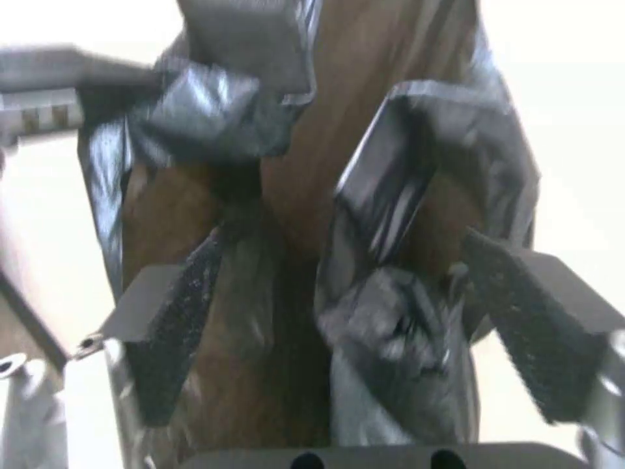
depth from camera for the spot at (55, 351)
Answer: roughly 26.9 inches
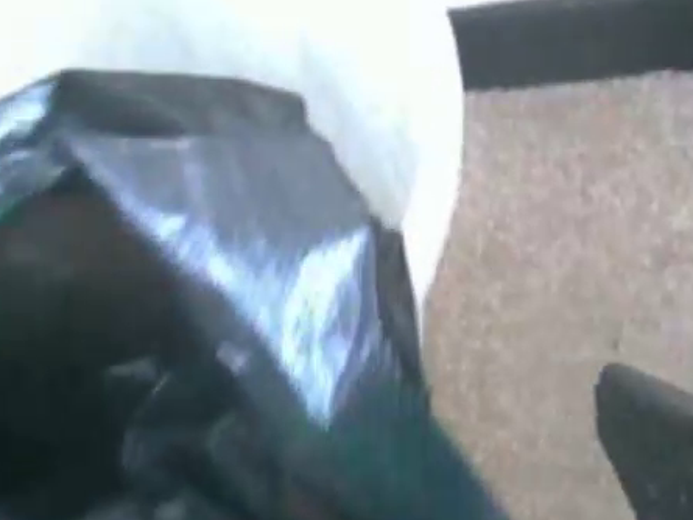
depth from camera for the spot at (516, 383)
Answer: roughly 19.9 inches
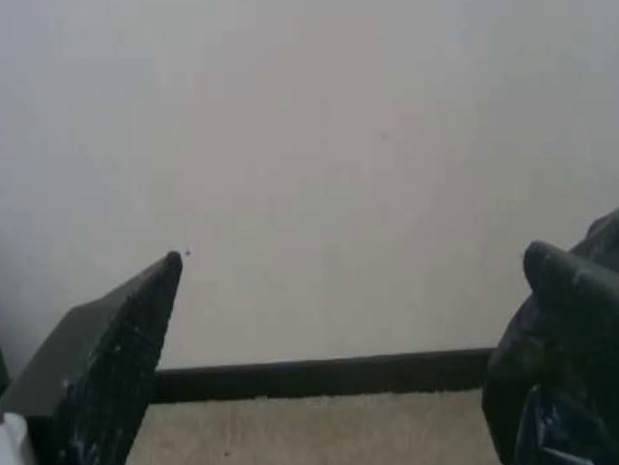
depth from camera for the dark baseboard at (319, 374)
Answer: roughly 30.6 inches
